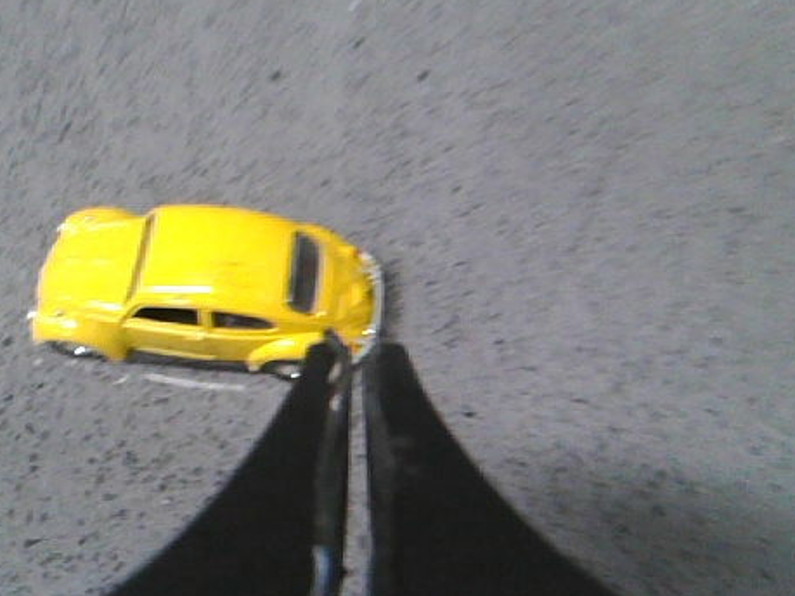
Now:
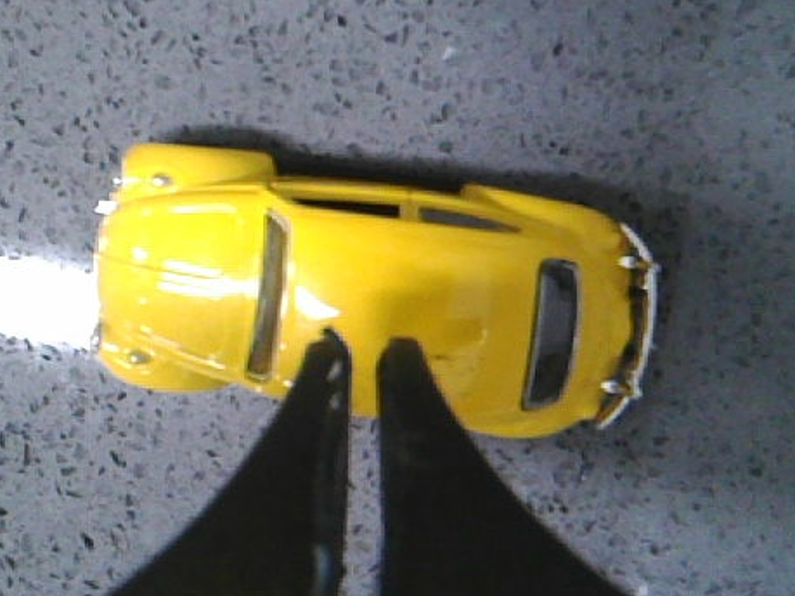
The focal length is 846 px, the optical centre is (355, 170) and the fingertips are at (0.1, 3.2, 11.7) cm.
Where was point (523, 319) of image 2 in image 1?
[282, 254]
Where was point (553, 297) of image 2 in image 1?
[301, 248]
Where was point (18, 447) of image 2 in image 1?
out of view
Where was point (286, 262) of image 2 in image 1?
[152, 238]
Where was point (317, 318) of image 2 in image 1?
[169, 265]
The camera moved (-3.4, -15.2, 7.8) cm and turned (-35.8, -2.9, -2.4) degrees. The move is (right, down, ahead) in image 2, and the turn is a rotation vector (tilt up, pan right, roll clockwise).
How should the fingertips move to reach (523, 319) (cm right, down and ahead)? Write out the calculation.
In image 1: (282, 254)
Lens distortion: small
Corrected for the turn = (282, 254) rotated by (35.8, 2.9, 2.4) degrees = (327, -323)
Shift in y = -323 - 319 = -642 px
Pixels from centre = -323 - 170 = -493 px
Depth = (focal length · move down - pixels from centre · move ahead) / shift = (846 · (-15.2) - (-493) · 7.8) / (-642) = (-12859.2 - (-3845.4)) / (-642) = -9013.8 / (-642) = 14.0 cm
Right of the camera = (x - centre x) · depth / focal length = (523 - 355) · 14.0 / 846 = 2.8 cm
Down from the camera = (y - centre y) · depth / focal length = (319 - 170) · 14.0 / 846 = 2.5 cm
From the fingertips = (right, down, depth) - fingertips = (2.8, 2.5, 14.0) - (0.1, 3.2, 11.7) = (2.7, -0.7, 2.3) cm
Between the fingers? no
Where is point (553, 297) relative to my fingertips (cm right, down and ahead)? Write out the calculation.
In image 1: (301, 248)
Lens distortion: small
Corrected for the turn = (301, 248) rotated by (35.8, 2.9, 2.4) degrees = (349, -330)
Shift in y = -330 - 297 = -627 px
Pixels from centre = -330 - 170 = -500 px
Depth = (focal length · move down - pixels from centre · move ahead) / shift = (846 · (-15.2) - (-500) · 7.8) / (-627) = (-12859.2 - (-3900)) / (-627) = -8959.2 / (-627) = 14.3 cm
Right of the camera = (x - centre x) · depth / focal length = (553 - 355) · 14.3 / 846 = 3.3 cm
Down from the camera = (y - centre y) · depth / focal length = (297 - 170) · 14.3 / 846 = 2.1 cm
From the fingertips = (right, down, depth) - fingertips = (3.3, 2.1, 14.3) - (0.1, 3.2, 11.7) = (3.2, -1.1, 2.6) cm
Between the fingers? no
